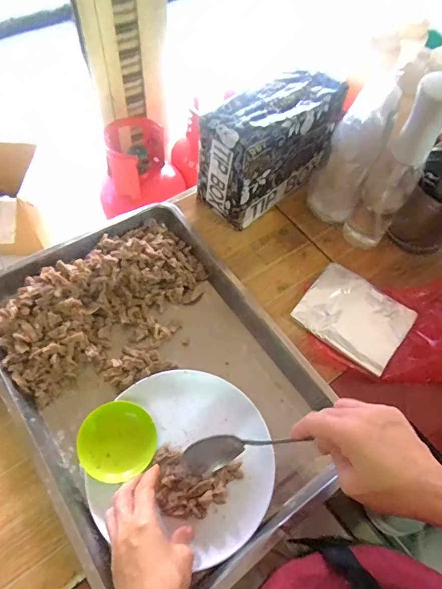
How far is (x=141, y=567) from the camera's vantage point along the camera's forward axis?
1.156 ft

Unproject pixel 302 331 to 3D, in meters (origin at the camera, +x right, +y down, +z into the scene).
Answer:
(0.123, 0.055, 0.601)

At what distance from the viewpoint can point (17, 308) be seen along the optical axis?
0.523 m

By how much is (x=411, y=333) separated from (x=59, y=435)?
0.512m

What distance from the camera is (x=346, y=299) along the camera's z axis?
626 mm

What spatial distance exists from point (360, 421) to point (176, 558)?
21.0cm

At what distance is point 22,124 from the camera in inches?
66.81

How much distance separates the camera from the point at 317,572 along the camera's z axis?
383 millimetres

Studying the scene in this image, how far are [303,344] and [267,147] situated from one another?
287 millimetres

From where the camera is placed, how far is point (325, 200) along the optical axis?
2.228ft

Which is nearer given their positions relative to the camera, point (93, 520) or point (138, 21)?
point (93, 520)

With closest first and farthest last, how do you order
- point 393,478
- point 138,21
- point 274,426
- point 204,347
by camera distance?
point 393,478 < point 274,426 < point 204,347 < point 138,21

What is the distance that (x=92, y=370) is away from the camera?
545 millimetres

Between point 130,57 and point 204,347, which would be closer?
point 204,347

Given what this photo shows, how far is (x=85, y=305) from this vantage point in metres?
0.557

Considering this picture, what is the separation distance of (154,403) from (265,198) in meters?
0.370

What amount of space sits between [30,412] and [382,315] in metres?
0.509

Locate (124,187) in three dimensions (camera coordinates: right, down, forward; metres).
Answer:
(-0.297, -0.327, 1.225)

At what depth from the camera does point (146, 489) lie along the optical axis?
1.381ft

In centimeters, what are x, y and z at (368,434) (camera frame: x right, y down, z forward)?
(12.2, 11.7, 33.3)

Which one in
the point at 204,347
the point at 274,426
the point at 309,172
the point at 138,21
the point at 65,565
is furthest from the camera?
the point at 138,21

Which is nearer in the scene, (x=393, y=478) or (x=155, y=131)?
(x=393, y=478)

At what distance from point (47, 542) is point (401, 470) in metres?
0.382
